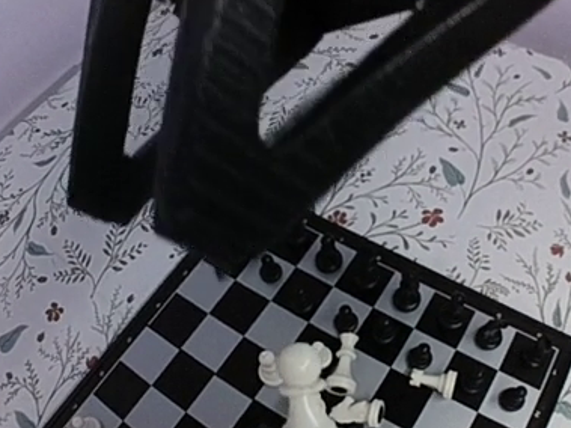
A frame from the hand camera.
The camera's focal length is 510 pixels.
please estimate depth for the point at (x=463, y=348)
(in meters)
0.314 m
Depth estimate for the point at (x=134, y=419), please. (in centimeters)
31.2 cm
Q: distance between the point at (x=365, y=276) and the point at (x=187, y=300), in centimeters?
12.7 cm
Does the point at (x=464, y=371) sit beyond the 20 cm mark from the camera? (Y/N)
Y
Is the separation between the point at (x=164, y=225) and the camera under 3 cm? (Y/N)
N
